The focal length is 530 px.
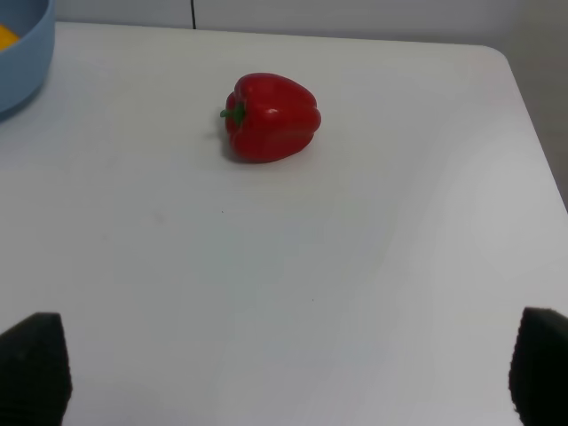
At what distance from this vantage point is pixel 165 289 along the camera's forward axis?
438 mm

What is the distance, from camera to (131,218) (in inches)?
19.07

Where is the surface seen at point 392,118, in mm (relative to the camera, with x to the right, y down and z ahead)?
(122, -108, 590)

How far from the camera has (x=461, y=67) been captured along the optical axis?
2.152 feet

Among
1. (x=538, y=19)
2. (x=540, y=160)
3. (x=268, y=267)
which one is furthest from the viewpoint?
(x=538, y=19)

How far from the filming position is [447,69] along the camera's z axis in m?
0.653

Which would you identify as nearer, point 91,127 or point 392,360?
point 392,360

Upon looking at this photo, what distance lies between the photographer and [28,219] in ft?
1.570

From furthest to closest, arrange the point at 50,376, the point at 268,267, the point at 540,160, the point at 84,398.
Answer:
the point at 540,160 → the point at 268,267 → the point at 84,398 → the point at 50,376

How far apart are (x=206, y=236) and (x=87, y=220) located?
108 mm

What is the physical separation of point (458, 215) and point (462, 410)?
187 millimetres

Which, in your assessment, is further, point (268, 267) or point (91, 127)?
point (91, 127)

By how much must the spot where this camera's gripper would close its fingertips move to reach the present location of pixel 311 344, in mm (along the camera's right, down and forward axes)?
(19, 68, 292)

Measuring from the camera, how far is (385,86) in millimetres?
627

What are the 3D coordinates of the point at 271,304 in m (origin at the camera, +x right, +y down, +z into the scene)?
(-0.009, 0.072, 0.433)

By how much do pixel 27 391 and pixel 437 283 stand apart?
396 mm

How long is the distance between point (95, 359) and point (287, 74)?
1.274 ft

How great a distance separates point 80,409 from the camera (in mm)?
374

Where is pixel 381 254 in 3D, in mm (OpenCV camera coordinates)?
(88, 33, 471)

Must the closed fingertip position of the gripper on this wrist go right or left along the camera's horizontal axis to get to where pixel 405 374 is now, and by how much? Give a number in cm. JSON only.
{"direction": "right", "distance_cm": 8.7}

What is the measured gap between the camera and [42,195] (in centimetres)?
49.8

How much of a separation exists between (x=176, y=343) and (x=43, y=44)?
31.9 centimetres

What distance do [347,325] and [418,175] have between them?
0.189 metres

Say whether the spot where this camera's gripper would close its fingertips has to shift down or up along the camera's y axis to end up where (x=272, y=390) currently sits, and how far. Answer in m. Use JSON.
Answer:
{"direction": "down", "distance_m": 0.095}

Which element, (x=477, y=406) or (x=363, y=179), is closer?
(x=477, y=406)

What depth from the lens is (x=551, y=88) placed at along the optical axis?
77.3 cm

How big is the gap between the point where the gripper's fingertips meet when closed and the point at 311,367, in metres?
0.293
